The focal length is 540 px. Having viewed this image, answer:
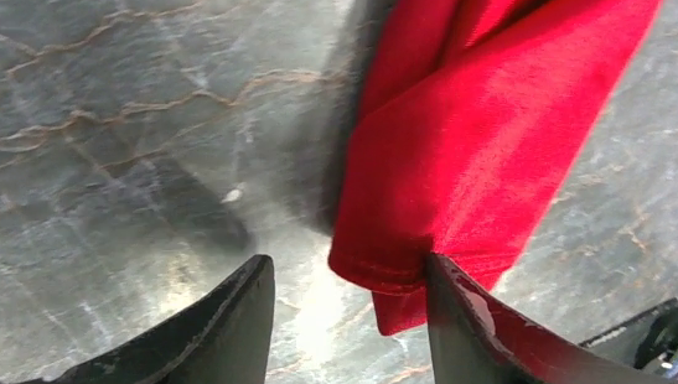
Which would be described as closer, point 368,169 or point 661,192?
point 368,169

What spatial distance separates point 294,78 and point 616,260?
0.257 m

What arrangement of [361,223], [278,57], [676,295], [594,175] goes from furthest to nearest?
[676,295]
[594,175]
[361,223]
[278,57]

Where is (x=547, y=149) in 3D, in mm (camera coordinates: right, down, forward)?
(64, -13, 164)

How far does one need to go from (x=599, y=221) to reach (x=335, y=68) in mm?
190

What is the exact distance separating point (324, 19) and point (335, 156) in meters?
0.040

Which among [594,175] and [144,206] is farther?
[594,175]

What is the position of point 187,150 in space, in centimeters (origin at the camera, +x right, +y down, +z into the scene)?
(-3.5, -1.0, 12.6)

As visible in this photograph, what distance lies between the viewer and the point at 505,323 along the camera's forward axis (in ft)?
0.305

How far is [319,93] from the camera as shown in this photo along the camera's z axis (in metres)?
0.137

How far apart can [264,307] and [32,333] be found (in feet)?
0.184

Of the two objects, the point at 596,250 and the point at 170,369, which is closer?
the point at 170,369

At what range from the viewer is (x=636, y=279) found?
343mm

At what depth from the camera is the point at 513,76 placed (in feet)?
0.450

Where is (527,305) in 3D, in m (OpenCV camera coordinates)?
(0.097, 0.059, 0.273)

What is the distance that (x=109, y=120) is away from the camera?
0.113m

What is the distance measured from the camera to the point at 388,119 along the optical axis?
13.6cm

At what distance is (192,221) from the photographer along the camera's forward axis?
0.137 meters

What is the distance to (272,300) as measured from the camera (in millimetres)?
143

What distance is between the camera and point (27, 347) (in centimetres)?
13.1

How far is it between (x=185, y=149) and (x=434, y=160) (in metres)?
0.062

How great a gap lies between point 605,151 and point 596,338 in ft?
0.617

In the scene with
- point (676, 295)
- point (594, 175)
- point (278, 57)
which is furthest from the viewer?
point (676, 295)
